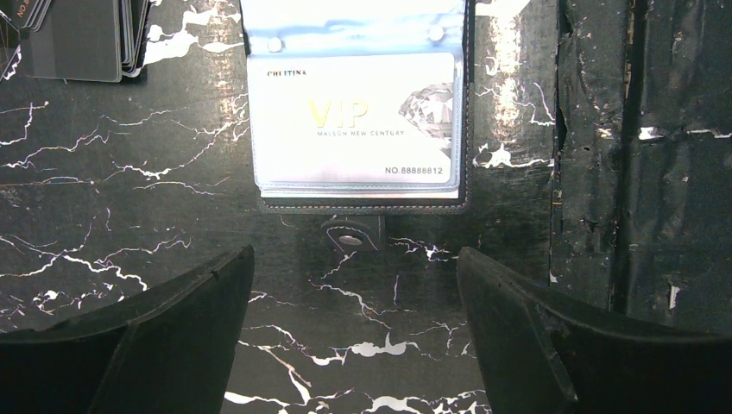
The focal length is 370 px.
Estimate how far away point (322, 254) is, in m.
0.191
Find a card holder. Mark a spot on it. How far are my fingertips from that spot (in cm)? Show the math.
Where the fingertips would meet: at (353, 255), depth: about 14.9 cm
Card holder: at (359, 66), depth: about 16.0 cm
Ahead = object depth - fingertip depth = 16.0 - 14.9 = 1.1 cm
Right of the fingertips: about 0.2 cm
Down from the fingertips: about -7.9 cm
Straight-line distance = sqrt(ahead^2 + right^2 + down^2) = sqrt(1.1^2 + 0.2^2 + (-7.9)^2) = 8.0 cm
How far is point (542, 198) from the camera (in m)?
0.169
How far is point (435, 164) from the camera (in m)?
0.162
